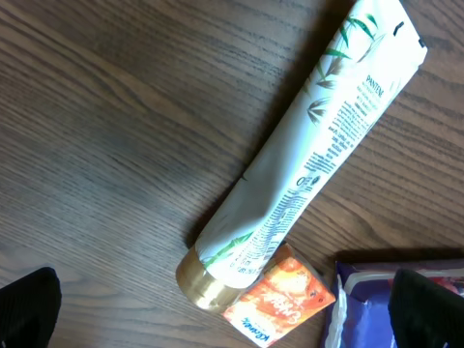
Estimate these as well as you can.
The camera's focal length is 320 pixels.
To move the purple pack seen at (358, 327) closer to the middle of the picture, which way would it have to go, left or right?
=> Left.
Seen from the camera, to align the gripper with the purple pack seen at (358, 327), should I move the purple pack seen at (358, 327) left or right?
=> Left.
